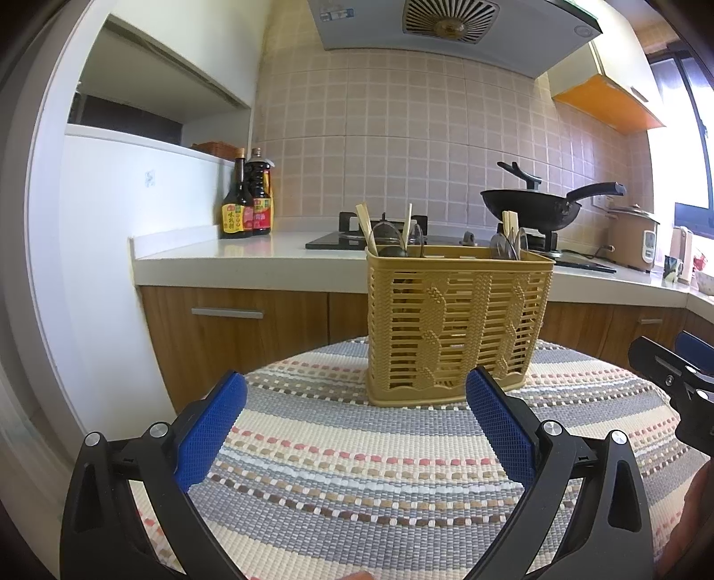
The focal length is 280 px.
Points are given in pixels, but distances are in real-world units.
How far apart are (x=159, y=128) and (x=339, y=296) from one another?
1011 mm

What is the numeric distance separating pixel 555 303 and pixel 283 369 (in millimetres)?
454

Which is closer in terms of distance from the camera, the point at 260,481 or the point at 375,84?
the point at 260,481

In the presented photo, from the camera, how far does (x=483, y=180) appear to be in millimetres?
878

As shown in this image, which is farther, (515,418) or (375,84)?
(375,84)

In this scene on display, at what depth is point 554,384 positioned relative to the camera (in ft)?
0.833

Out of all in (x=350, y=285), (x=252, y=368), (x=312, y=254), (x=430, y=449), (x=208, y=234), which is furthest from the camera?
(x=208, y=234)

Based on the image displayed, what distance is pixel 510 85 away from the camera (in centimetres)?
73.9

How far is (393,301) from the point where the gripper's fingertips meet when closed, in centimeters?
10.0

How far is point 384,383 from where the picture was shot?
24.9 centimetres

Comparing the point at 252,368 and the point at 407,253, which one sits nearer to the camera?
the point at 407,253

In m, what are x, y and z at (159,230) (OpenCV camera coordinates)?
(-0.441, -0.145, 0.485)

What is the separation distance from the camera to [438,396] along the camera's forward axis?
0.824 feet

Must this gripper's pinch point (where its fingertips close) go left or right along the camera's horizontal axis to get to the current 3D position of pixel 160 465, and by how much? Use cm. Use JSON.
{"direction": "left", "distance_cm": 5.1}

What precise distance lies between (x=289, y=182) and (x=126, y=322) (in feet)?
2.412

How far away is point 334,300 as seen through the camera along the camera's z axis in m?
0.407

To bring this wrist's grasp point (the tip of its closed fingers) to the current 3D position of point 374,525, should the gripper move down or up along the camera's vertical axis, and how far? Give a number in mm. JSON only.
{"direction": "down", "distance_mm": 116}

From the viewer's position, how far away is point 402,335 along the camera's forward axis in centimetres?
23.1

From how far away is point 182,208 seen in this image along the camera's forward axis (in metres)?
0.557

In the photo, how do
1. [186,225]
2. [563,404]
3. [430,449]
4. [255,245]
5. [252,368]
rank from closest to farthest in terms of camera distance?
[430,449] < [563,404] < [252,368] < [255,245] < [186,225]

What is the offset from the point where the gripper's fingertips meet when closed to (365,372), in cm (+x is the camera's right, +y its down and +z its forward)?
(1.0, 5.5, 18.0)

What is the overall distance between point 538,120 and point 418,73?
53.1 centimetres

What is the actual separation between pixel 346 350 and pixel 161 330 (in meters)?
0.398

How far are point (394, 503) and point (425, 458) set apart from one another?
50 mm

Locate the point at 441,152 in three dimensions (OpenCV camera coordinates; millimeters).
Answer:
(304, -516, 862)

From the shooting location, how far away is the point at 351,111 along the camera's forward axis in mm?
836

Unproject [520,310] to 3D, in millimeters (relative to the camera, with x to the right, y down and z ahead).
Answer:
(155, 14, 228)
